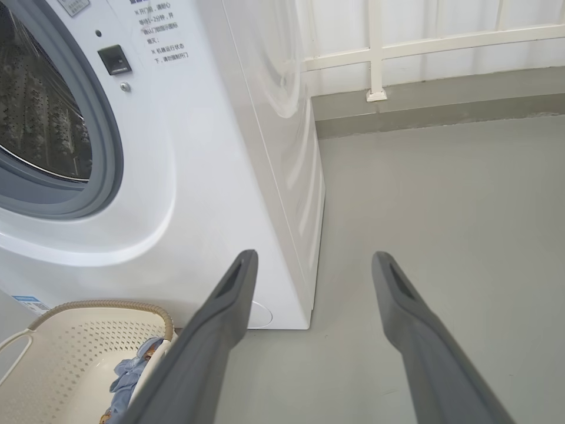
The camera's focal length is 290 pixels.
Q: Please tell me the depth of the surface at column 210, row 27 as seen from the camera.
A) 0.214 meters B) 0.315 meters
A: A)
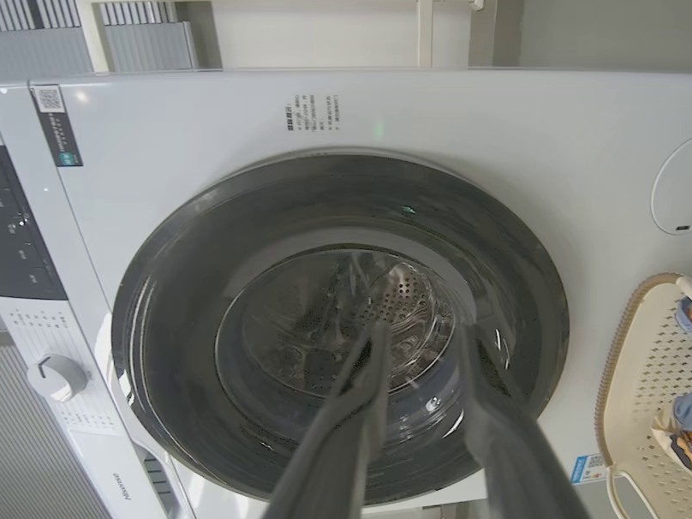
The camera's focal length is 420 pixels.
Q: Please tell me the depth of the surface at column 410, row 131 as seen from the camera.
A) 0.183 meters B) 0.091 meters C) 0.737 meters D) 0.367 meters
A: D)
